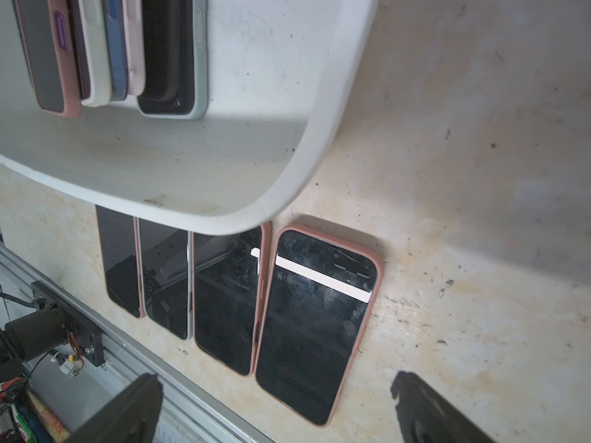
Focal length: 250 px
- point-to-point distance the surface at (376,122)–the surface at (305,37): 2.5 inches
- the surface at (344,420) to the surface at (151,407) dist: 6.8 inches
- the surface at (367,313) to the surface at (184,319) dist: 7.1 inches
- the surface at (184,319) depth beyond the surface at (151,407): 6.3 inches
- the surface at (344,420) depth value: 7.8 inches
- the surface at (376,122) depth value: 5.6 inches
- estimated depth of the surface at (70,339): 13.9 inches
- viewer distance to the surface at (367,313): 6.2 inches
